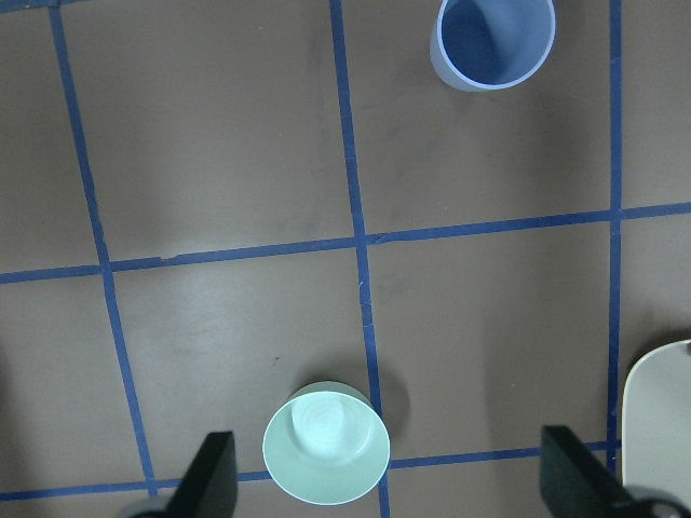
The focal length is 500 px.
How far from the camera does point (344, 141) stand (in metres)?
0.445

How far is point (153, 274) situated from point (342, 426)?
0.237 metres

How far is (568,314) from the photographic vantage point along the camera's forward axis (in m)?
0.477

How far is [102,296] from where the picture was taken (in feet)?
1.571

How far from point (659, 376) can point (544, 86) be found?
0.297m

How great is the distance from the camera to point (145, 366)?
494mm

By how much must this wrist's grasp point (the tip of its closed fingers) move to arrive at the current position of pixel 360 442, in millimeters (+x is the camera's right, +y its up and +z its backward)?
(1, -127, -344)

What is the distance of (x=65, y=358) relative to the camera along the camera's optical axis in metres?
0.494

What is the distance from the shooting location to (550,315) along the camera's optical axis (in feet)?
1.568

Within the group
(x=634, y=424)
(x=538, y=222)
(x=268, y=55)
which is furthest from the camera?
(x=634, y=424)

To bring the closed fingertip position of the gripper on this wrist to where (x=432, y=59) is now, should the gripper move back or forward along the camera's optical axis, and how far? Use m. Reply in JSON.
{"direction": "forward", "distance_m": 0.227}

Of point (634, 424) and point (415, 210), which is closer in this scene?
point (415, 210)

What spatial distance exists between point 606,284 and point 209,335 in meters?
0.379

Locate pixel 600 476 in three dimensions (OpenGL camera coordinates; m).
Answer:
(0.058, -0.050, -0.115)

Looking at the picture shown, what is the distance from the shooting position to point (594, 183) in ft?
1.477

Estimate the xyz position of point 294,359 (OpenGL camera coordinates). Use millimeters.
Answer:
(-52, -99, -491)

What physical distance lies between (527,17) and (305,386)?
1.211 feet

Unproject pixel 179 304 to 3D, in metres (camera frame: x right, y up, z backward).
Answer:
(-0.160, -0.044, -0.480)

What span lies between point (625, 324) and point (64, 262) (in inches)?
21.09

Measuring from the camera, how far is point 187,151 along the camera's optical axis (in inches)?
17.65

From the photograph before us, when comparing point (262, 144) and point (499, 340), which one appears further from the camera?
point (499, 340)

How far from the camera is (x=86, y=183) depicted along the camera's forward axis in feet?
1.496

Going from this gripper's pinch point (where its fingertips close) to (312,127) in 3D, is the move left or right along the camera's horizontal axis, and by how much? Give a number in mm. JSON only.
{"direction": "left", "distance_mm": 43}

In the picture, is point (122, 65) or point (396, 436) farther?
point (396, 436)

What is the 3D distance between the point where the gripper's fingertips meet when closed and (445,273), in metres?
0.323

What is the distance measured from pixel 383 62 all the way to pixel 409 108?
45 millimetres

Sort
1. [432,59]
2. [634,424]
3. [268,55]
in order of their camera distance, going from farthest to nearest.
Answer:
1. [634,424]
2. [268,55]
3. [432,59]
